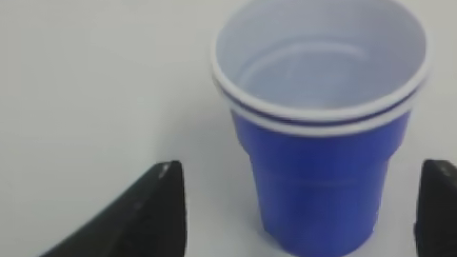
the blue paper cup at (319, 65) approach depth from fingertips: 9.4 centimeters
